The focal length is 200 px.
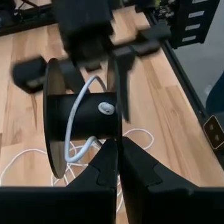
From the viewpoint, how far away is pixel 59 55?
48.3 centimetres

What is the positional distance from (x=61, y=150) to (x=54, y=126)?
0.73 inches

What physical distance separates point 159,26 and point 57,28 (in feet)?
1.303

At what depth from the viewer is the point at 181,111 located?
1.234 ft

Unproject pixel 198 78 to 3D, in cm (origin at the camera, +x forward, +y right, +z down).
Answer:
(131.7, 54.6, -21.4)

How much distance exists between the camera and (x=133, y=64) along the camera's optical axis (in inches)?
9.04

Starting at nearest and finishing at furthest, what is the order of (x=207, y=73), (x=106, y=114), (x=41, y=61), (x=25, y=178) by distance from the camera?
(x=106, y=114), (x=41, y=61), (x=25, y=178), (x=207, y=73)

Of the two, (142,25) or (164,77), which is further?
(142,25)

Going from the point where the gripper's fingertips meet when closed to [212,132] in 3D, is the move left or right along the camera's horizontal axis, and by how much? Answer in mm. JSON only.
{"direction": "right", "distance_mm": 151}

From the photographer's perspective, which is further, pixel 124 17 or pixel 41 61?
pixel 124 17

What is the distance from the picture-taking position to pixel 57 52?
490mm

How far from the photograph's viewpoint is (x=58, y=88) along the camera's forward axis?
138 millimetres

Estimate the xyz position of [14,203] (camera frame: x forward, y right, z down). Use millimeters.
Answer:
(32, -16, 15)

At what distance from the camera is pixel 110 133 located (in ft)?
0.411

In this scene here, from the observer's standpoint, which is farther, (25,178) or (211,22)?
(211,22)

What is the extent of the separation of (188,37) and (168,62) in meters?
0.297

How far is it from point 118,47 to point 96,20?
57 mm

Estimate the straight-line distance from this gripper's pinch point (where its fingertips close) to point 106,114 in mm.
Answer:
23

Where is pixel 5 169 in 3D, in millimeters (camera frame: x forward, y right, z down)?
(339, -187, 100)

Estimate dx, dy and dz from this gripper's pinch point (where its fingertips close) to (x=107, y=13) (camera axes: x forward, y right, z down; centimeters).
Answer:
(6.8, -0.6, -10.7)

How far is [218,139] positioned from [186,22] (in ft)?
1.491

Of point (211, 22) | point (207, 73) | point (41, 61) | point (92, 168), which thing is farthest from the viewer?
point (207, 73)

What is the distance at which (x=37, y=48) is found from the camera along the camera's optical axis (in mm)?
507

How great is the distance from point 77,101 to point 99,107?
0.014m

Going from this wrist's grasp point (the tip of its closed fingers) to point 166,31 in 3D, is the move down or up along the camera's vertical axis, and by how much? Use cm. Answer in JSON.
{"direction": "up", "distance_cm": 10.8}

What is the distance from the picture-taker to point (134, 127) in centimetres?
36.4

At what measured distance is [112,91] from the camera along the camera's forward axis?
0.127 meters
